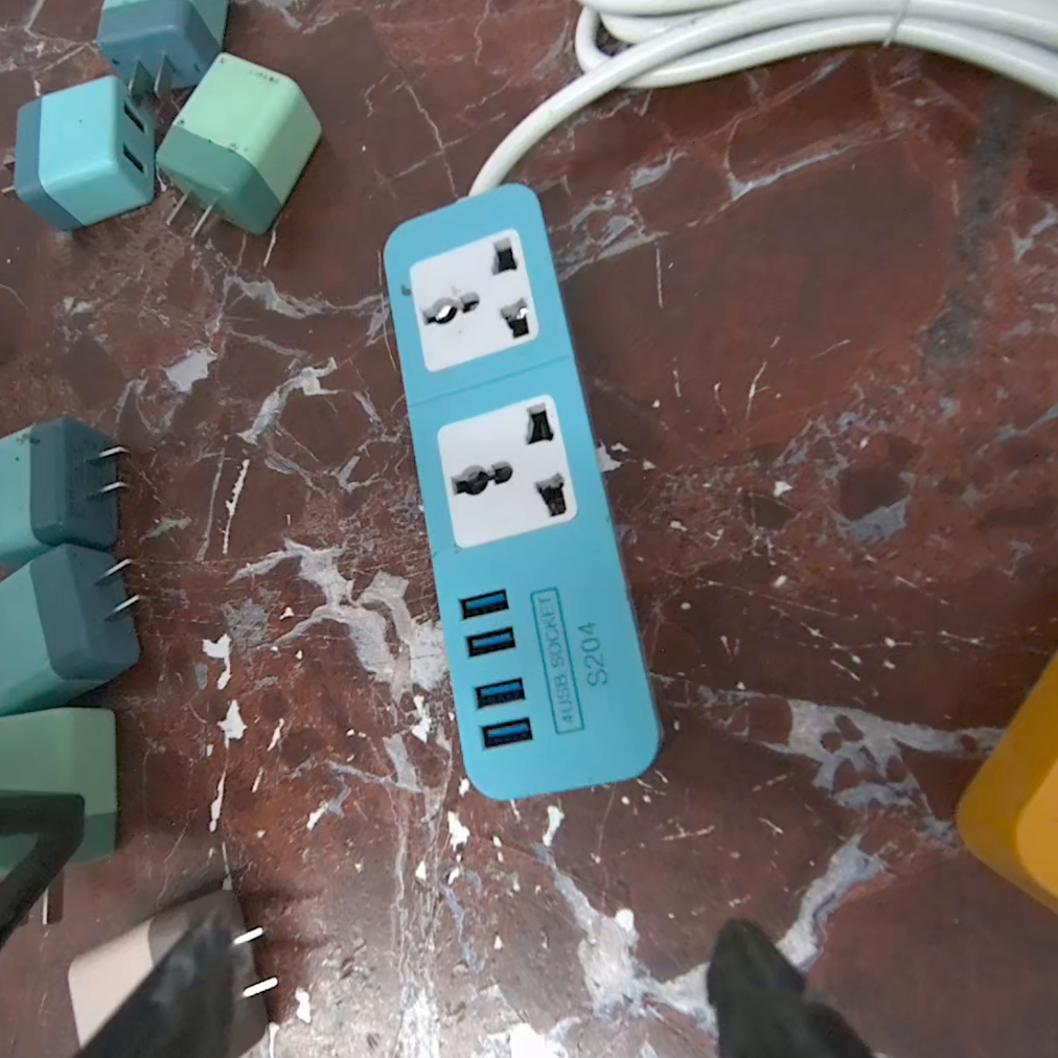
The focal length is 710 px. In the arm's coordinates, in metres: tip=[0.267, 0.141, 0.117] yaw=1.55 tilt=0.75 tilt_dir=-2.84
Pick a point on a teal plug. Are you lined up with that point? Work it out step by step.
Teal plug: at (53, 638)
Going straight down, the gripper lands at: (582, 838)
Error right in the picture ≈ -0.165 m
Error up in the picture ≈ 0.054 m
Picture right, in the arm's axes = (cos(yaw), sin(yaw)) = (cos(1.55), sin(1.55)) = (0.021, 1.000)
Picture up, in the arm's axes = (-sin(yaw), cos(yaw)) = (-1.000, 0.021)
Move = error right × picture right + error up × picture up = -0.165 × (0.021, 1.000) + 0.054 × (-1.000, 0.021) = (-0.057, -0.164) m
Goal = tip + move = (0.267, 0.141) + (-0.057, -0.164) = (0.210, -0.023) m
Distance to move = √((-0.057)² + (-0.164)²) = 0.174 m
Lined up (within 0.02 m)? 0.174 ≥ 0.02, so no
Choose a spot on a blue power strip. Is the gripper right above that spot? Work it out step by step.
Blue power strip: at (555, 708)
Going straight down, the gripper lands at: (582, 838)
Error right in the picture ≈ -0.002 m
Error up in the picture ≈ 0.032 m
Picture right, in the arm's axes = (cos(yaw), sin(yaw)) = (cos(1.55), sin(1.55)) = (0.021, 1.000)
Picture up, in the arm's axes = (-sin(yaw), cos(yaw)) = (-1.000, 0.021)
Move = error right × picture right + error up × picture up = -0.002 × (0.021, 1.000) + 0.032 × (-1.000, 0.021) = (-0.032, -0.001) m
Goal = tip + move = (0.267, 0.141) + (-0.032, -0.001) = (0.235, 0.140) m
Distance to move = √((-0.032)² + (-0.001)²) = 0.032 m
Lined up (within 0.02 m)? 0.032 ≥ 0.02, so no
